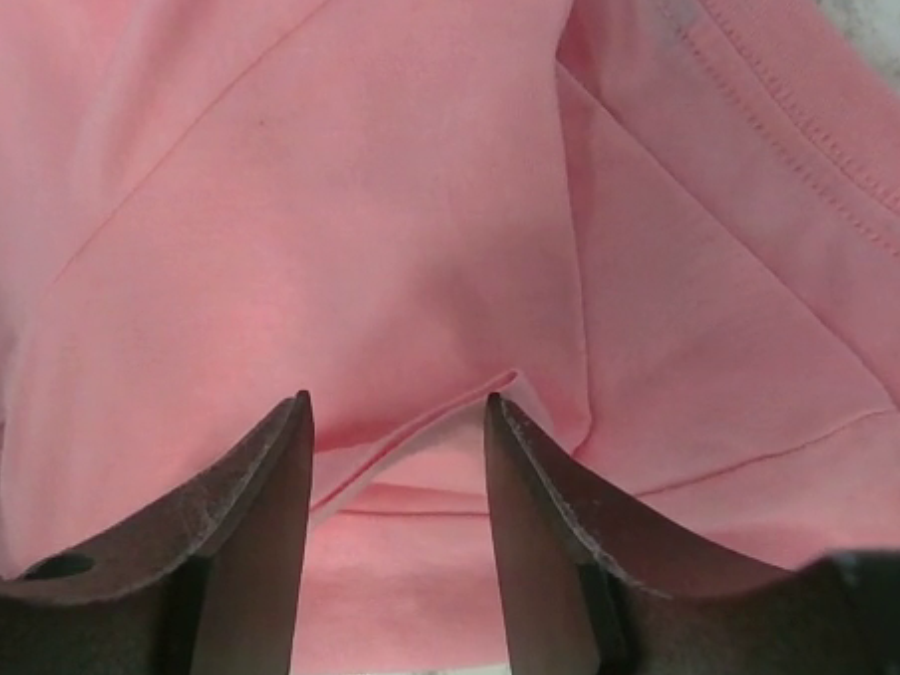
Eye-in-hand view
axial distance tip to the pink cloth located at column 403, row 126 (centimeters) ... 7.4
